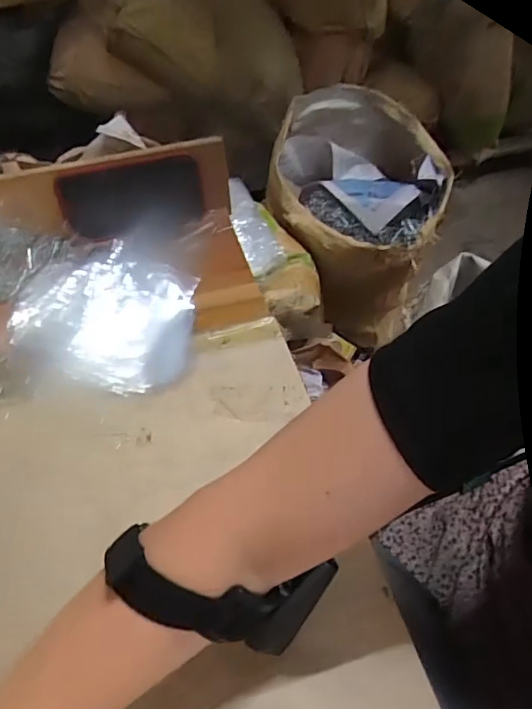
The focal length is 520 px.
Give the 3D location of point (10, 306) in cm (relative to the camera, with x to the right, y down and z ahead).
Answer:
(-25.4, -4.8, 51.3)

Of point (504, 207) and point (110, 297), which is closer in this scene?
point (110, 297)

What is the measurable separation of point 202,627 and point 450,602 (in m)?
0.352

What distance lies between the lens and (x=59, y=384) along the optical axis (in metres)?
0.462

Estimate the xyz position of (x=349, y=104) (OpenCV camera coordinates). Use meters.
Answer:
(0.147, -0.438, 0.906)

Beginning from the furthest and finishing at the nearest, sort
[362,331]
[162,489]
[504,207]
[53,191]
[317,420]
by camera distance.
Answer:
[504,207], [362,331], [53,191], [162,489], [317,420]

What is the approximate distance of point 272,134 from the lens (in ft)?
5.660

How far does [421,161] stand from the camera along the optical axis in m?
0.860

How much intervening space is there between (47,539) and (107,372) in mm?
145

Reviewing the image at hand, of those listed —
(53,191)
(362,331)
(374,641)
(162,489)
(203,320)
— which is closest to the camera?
(374,641)

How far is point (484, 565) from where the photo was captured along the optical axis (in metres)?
0.509

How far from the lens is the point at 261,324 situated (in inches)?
19.84

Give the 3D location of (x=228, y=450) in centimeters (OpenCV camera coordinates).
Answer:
(-3.1, 7.9, 42.3)

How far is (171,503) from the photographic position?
15.66 inches

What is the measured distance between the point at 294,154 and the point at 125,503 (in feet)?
2.369

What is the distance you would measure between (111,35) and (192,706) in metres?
1.475

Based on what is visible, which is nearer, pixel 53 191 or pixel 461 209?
pixel 53 191

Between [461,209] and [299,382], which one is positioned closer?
[299,382]

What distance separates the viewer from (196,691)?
31.4cm

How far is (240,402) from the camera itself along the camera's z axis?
45.1 centimetres

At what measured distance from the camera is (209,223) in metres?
0.604

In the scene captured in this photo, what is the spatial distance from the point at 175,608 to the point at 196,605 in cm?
1.0
